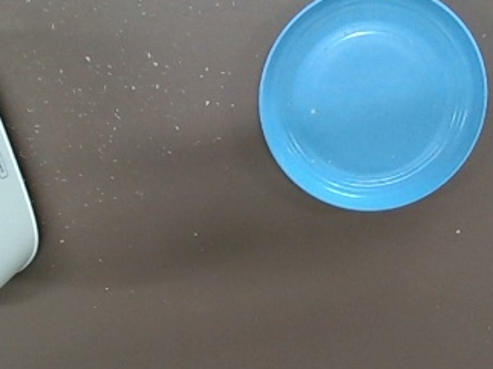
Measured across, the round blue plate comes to 0.196 meters.
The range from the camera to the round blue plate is 0.527 meters.
